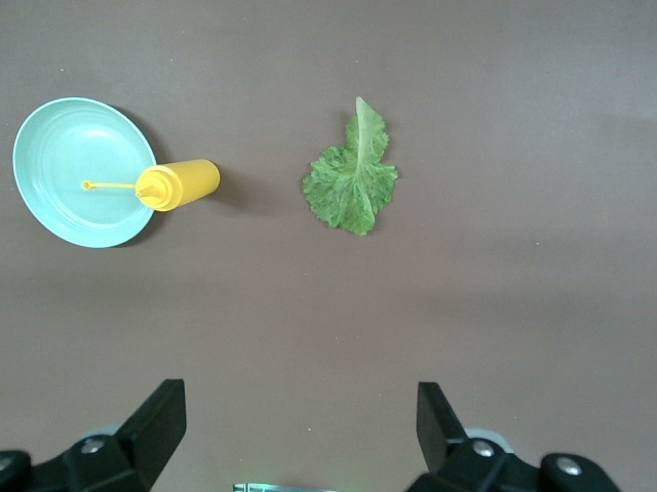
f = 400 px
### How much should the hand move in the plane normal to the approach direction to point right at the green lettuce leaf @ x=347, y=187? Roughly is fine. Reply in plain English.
Shift 1 in to the right and 4 in up.

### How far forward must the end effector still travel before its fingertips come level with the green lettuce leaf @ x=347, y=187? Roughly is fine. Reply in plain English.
15 in forward.

